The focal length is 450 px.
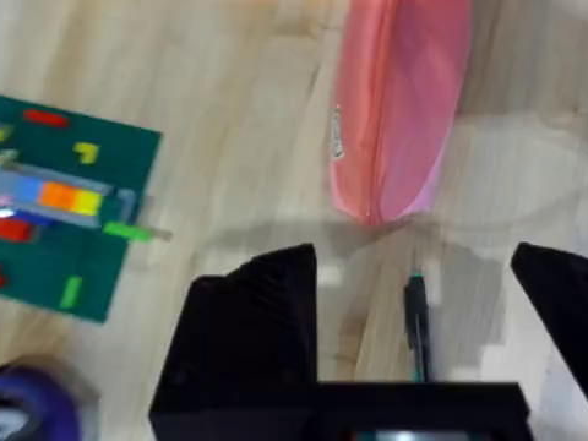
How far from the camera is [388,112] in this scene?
0.884ft

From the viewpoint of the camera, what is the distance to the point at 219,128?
1.236ft

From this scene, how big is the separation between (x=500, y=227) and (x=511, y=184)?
0.116 feet

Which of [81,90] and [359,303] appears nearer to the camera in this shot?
[359,303]

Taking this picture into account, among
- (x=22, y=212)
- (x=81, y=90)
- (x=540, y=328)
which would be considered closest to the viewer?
(x=540, y=328)

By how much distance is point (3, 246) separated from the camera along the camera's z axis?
37.7 centimetres

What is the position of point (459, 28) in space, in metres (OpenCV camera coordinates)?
(0.121, -0.140, 0.322)

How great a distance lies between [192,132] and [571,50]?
31.7cm

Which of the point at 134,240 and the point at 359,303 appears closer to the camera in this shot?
the point at 359,303

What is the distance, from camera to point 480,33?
1.189ft

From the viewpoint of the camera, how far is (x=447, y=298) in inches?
13.34

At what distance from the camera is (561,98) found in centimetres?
34.9

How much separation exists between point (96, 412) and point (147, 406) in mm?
39

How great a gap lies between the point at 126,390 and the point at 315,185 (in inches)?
8.64

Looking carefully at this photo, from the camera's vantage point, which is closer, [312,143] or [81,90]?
[312,143]

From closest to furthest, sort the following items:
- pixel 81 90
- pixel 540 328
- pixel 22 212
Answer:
pixel 540 328
pixel 22 212
pixel 81 90

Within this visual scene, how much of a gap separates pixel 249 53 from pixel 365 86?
0.15m

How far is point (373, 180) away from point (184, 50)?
21.5 cm

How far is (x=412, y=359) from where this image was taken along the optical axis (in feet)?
1.10

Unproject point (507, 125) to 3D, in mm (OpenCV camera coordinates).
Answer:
(171, -76, 351)

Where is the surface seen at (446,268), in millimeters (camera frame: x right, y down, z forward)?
(119, 38, 342)

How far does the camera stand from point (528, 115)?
35.0 centimetres

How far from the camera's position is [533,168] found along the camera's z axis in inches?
13.56
